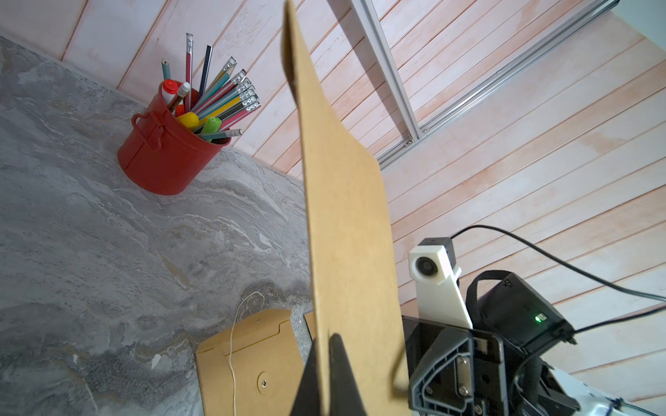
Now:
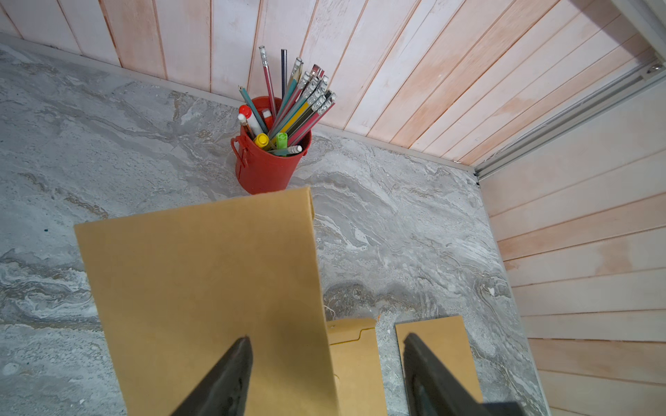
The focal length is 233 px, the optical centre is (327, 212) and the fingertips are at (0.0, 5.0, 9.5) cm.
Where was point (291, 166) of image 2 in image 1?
[210, 155]
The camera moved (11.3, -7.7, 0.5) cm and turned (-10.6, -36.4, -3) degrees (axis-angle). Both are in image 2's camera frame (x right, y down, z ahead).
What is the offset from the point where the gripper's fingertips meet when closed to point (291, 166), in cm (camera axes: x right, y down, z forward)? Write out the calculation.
Same point in image 1: (210, 155)
Lens distortion: small
Without the rotation = (210, 155) rotated by (10.6, 36.4, 3) degrees = (369, 111)
Parallax in x = 369 − 291 = 78 px
Pixels from centre = 369 − 327 = 42 px
Depth = (focal length × move right − pixels from centre × move ahead) / parallax = (233 × 11.3 − 42 × 0.5) / 78 = (2632.9 − 21) / 78 = 2611.9 / 78 = 33.5 cm
Right of the camera ≈ -5.1 cm
Down from the camera ≈ -6.2 cm
Offset = (right, down, depth) − fingertips = (-5.1, -6.2, 33.5) − (0.0, 5.0, 9.5) = (-5.1, -11.2, 24.0) cm
Would the fingertips close on that exact spot? no
